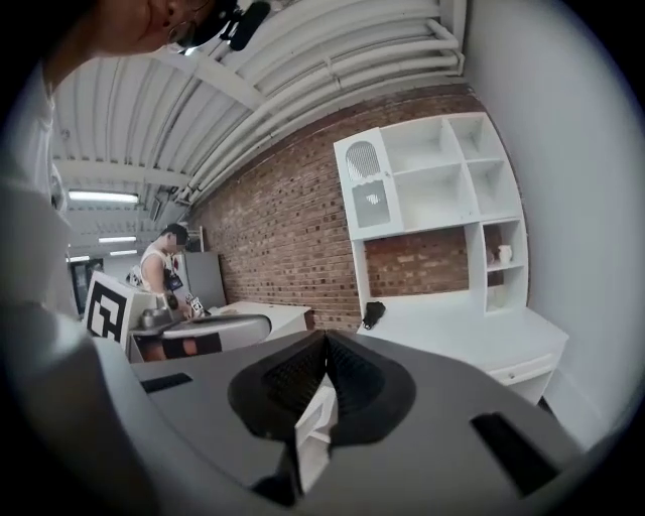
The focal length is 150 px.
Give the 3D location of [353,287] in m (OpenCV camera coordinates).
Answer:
(0.231, 0.267, 1.236)

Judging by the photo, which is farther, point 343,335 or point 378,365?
point 343,335

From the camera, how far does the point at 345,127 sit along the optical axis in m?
1.145

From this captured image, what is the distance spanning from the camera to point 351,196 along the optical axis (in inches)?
33.58

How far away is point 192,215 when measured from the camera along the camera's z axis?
2636 mm

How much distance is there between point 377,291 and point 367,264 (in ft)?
0.754

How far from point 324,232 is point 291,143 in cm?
106.4

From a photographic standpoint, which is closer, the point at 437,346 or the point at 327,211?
the point at 437,346

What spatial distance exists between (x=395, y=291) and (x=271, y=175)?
1691 millimetres

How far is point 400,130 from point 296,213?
1.079 m

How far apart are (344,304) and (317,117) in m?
1.839

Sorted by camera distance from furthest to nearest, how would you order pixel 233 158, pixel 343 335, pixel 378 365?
pixel 233 158 > pixel 343 335 > pixel 378 365

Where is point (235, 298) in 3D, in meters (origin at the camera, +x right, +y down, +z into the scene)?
(-1.337, 0.646, 2.037)

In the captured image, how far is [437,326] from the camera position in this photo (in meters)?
0.653

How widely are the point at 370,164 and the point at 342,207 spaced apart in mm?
471

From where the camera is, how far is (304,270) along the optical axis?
1.431 metres

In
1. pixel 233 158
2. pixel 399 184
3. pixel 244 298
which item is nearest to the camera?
pixel 399 184

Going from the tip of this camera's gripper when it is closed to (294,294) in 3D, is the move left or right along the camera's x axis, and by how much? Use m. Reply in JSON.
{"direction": "left", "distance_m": 0.304}

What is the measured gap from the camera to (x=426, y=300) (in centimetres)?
89.7

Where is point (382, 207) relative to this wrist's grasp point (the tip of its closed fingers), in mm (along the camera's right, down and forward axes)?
(317, -316, 674)

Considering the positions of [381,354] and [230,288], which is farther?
[230,288]

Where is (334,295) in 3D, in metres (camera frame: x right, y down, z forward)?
(0.078, 0.356, 1.320)

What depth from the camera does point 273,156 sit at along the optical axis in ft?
4.995

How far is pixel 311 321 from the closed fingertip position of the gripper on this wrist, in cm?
145.4

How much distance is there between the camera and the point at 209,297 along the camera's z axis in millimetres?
1848

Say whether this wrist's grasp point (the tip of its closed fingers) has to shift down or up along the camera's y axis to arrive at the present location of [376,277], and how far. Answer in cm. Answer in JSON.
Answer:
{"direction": "down", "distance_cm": 11.9}

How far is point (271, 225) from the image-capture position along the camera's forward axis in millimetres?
1582
